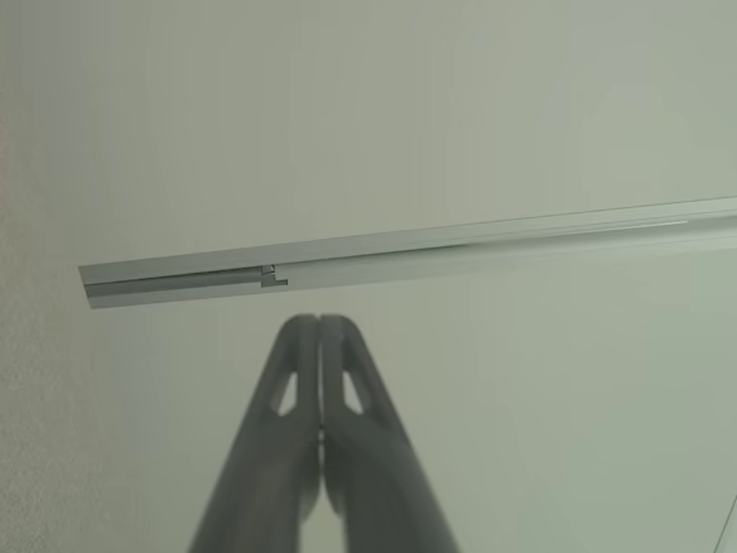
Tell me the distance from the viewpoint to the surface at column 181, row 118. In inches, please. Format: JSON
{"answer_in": 26.4}
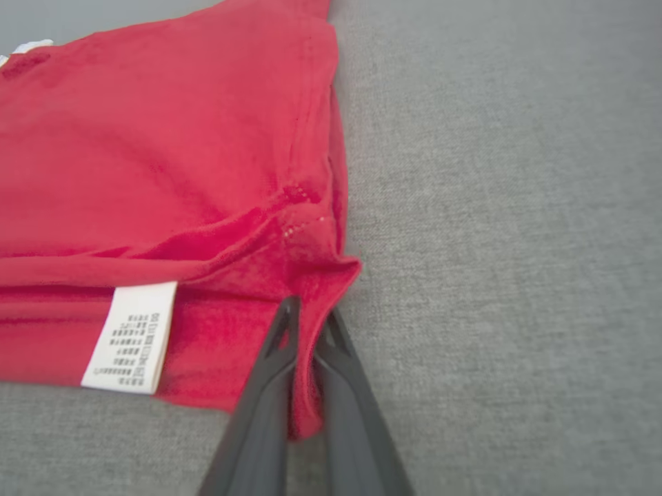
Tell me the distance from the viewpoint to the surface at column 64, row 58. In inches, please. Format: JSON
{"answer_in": 8.9}
